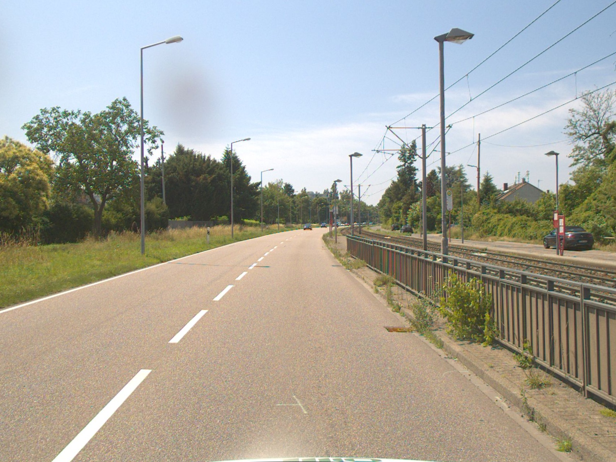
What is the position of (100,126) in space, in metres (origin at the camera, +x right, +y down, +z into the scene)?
(-14.58, -7.02, 43.42)

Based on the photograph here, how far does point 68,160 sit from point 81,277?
96.1 ft

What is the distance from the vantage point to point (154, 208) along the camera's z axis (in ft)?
226

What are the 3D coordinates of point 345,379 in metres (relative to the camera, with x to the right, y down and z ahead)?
(0.38, 1.40, 6.19)

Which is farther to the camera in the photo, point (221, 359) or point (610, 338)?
point (221, 359)

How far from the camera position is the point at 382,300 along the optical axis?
12.4m

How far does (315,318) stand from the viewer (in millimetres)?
10079

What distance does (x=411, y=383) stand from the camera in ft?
20.3

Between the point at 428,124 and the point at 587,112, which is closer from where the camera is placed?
the point at 428,124

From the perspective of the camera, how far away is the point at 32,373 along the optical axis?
6.23 meters

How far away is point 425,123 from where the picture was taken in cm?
3834

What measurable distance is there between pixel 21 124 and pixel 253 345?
4089cm

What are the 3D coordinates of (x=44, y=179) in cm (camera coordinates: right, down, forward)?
(-1304, -239, 3049)

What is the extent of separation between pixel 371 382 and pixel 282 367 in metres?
1.07

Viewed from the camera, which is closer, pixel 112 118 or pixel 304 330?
pixel 304 330

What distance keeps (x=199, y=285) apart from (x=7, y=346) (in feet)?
24.3

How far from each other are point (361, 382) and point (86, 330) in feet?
14.5

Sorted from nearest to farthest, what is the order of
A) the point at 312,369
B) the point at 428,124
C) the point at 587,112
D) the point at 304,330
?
the point at 312,369 < the point at 304,330 < the point at 428,124 < the point at 587,112

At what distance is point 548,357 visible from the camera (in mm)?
6184

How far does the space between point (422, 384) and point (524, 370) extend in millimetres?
1042

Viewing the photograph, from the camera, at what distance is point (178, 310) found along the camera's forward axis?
10.7 meters

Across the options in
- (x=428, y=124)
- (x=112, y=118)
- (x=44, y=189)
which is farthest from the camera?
(x=112, y=118)

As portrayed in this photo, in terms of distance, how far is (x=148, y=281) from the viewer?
15739mm
